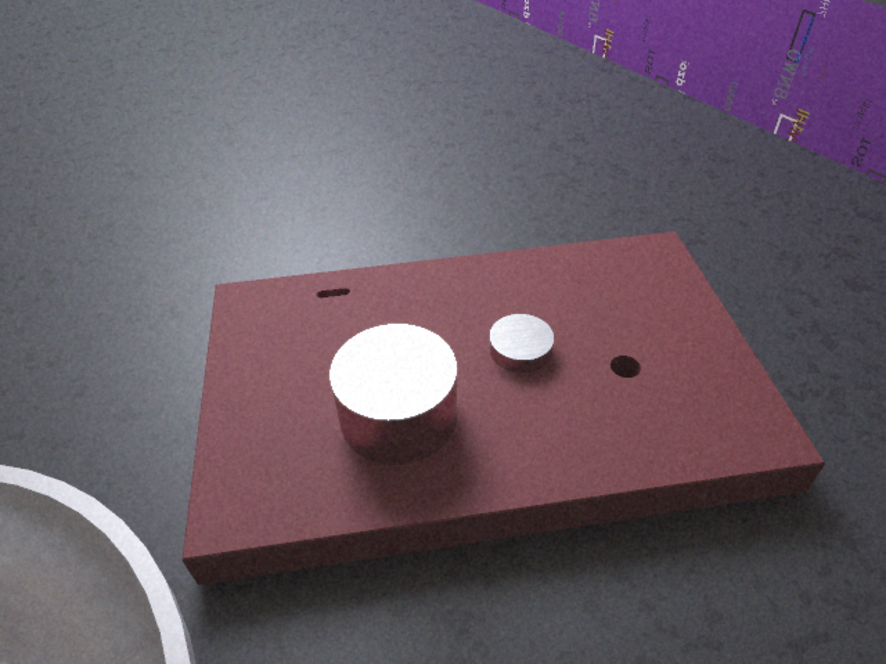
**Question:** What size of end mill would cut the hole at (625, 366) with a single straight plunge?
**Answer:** Roughly 11 millimeters

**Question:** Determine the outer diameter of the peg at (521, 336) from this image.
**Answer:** Roughly 25 millimeters

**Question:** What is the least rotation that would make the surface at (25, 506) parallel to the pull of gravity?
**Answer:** Roughly 10 deg

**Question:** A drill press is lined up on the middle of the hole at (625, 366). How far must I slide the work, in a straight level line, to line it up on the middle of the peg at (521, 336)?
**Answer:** Roughly 40 millimeters

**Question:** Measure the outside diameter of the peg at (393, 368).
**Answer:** Roughly 42 millimeters

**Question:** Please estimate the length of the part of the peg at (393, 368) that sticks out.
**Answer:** Roughly 25 millimeters

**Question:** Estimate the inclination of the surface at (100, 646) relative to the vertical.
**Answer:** Roughly 49 deg

